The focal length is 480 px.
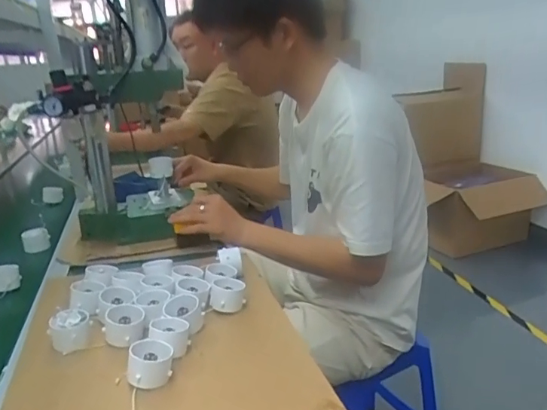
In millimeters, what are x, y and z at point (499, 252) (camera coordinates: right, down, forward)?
(1115, 233, 2396)

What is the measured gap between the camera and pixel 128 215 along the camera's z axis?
1015 millimetres

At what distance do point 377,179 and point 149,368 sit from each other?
0.519 meters

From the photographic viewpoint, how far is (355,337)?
3.280 ft

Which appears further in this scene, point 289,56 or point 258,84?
point 258,84

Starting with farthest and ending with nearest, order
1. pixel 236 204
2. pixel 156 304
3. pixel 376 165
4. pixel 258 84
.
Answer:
pixel 236 204, pixel 258 84, pixel 376 165, pixel 156 304

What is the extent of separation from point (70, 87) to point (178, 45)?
127.3cm

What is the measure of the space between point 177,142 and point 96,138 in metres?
0.961

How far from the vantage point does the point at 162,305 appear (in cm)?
68.3

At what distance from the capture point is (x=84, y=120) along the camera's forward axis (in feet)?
3.120

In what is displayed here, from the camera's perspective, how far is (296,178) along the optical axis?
3.964 feet

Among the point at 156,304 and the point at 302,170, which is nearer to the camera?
the point at 156,304

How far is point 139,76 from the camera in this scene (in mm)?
957

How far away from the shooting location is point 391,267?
98.7cm

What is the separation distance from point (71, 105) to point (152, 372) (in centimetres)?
61.2

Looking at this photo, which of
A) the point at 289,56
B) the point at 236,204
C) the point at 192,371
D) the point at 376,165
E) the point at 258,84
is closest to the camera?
the point at 192,371

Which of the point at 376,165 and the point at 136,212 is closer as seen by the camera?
the point at 376,165

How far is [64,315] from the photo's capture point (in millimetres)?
660

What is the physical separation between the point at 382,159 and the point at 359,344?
15.38 inches

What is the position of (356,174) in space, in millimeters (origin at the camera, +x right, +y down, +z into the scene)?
(149, -54, 866)

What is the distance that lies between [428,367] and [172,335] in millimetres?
790

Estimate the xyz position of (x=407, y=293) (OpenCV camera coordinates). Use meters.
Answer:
(0.281, 0.186, 1.019)

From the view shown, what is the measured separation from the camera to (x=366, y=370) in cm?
101.6
